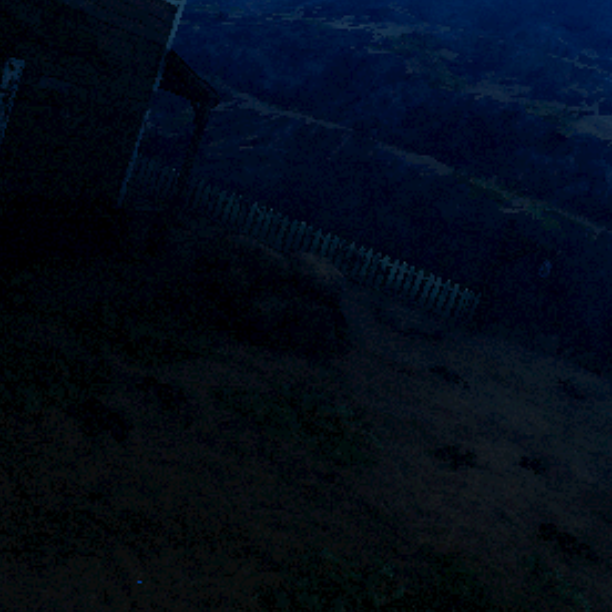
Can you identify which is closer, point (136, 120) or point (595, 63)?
point (136, 120)

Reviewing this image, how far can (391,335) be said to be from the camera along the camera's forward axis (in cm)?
1560

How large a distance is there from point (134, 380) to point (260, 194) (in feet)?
46.3

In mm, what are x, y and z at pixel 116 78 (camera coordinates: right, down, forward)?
(-3199, -3959, 12327)

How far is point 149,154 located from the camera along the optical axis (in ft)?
78.8

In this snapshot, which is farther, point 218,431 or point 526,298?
point 526,298

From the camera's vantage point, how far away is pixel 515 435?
12.0m

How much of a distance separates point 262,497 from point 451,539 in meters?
2.21

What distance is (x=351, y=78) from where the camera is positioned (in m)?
30.5

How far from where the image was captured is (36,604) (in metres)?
5.52

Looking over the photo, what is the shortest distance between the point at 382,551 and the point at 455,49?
104ft

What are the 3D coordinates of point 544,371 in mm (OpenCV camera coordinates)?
(5713, 1509, 16498)

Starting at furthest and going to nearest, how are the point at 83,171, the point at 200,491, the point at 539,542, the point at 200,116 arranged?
the point at 200,116 → the point at 83,171 → the point at 539,542 → the point at 200,491

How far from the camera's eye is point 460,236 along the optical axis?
20850 mm

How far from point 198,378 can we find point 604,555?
575 centimetres

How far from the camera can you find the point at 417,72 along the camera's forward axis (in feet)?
97.9

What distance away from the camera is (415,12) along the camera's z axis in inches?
1582

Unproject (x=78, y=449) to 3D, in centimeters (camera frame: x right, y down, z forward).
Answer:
(-218, 137, 742)

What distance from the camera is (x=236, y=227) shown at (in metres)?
20.0

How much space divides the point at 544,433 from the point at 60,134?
9722 millimetres

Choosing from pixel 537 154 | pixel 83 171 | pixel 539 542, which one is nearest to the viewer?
pixel 539 542

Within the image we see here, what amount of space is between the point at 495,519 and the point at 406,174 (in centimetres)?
1512

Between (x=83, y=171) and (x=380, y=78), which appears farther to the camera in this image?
(x=380, y=78)
